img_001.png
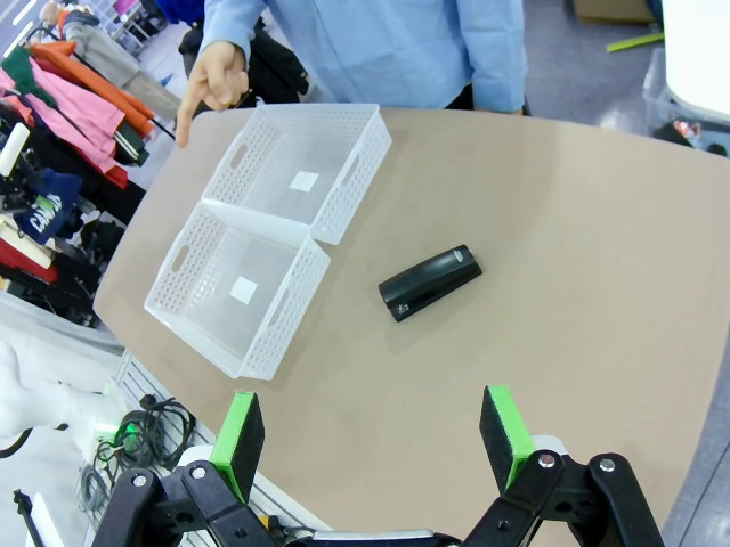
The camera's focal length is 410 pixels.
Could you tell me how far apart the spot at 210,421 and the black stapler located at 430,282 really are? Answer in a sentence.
The direct distance between the spot at 210,421 and the black stapler located at 430,282 works out to 40 cm.
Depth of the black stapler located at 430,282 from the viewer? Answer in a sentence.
The camera depth at the black stapler located at 430,282 is 46 cm.
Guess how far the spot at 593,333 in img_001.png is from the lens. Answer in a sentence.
From the lens, the spot at 593,333 in img_001.png is about 39 cm away.
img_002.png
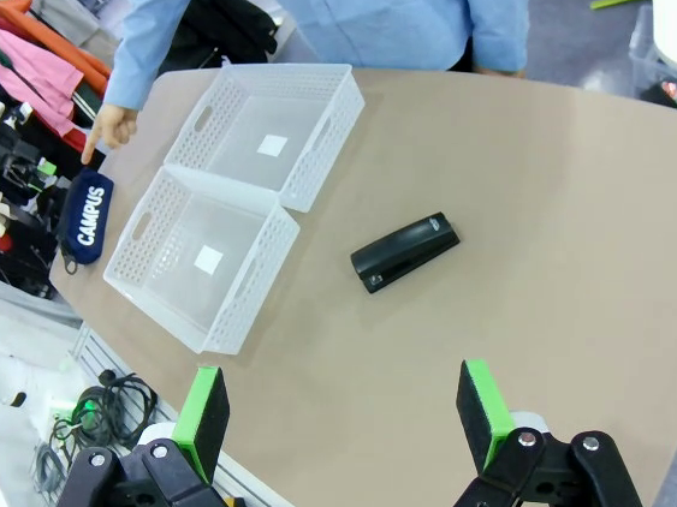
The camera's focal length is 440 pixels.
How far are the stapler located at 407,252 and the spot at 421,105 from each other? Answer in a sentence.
distance from the stapler located at 407,252 to the spot at 421,105 is roughly 24 cm
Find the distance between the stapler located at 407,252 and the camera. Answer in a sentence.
Seen from the camera, the stapler located at 407,252 lies at a depth of 46 cm.
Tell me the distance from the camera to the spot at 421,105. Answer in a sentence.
The distance between the lens and the spot at 421,105 is 57 cm.
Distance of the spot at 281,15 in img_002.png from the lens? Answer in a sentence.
The spot at 281,15 in img_002.png lies at roughly 257 cm from the camera.
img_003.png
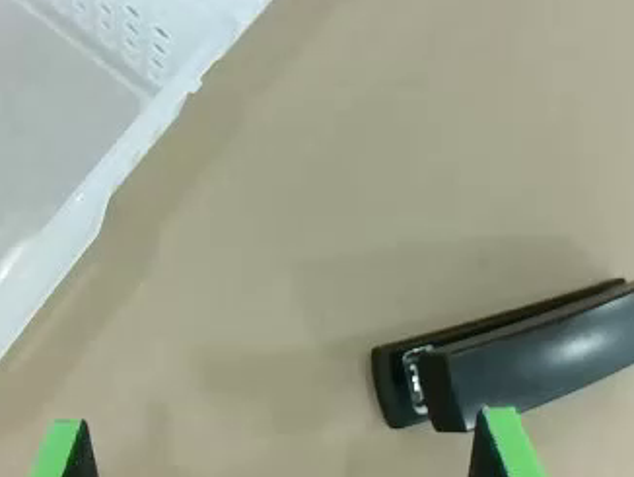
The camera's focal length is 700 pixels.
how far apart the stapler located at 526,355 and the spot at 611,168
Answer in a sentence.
The distance from the stapler located at 526,355 to the spot at 611,168 is 12 cm.
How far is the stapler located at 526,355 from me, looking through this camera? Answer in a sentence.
The range from the camera to the stapler located at 526,355 is 23 cm.
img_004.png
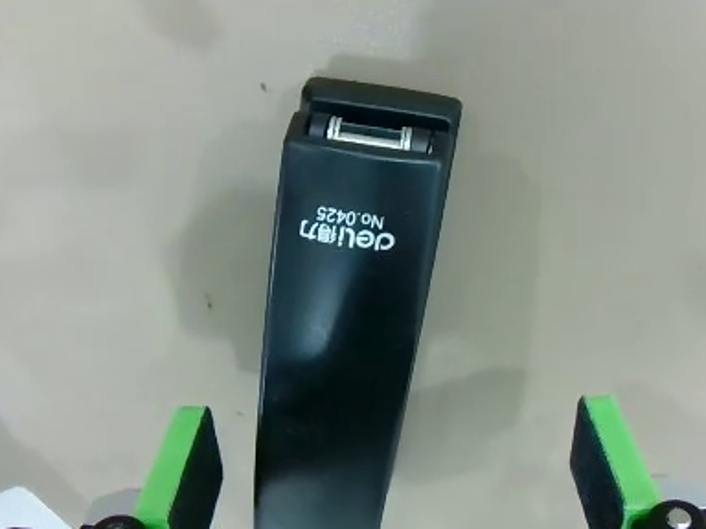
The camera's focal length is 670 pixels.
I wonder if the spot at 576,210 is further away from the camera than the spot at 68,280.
No
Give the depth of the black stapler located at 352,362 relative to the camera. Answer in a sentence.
Seen from the camera, the black stapler located at 352,362 lies at a depth of 12 cm.
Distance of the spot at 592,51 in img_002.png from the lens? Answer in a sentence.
Measured from the camera, the spot at 592,51 in img_002.png is 146 cm away.
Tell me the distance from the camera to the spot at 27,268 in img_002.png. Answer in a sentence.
The spot at 27,268 in img_002.png has a depth from the camera of 228 cm.
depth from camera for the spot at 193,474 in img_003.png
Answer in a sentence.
The spot at 193,474 in img_003.png lies at roughly 25 cm from the camera.
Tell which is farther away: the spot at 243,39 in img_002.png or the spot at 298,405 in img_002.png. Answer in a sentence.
Of the spot at 243,39 in img_002.png and the spot at 298,405 in img_002.png, the one with the larger depth is the spot at 243,39 in img_002.png.
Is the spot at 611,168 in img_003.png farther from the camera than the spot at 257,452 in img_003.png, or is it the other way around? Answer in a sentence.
Seen from the camera, of the spot at 611,168 in img_003.png and the spot at 257,452 in img_003.png the further one is the spot at 611,168 in img_003.png.
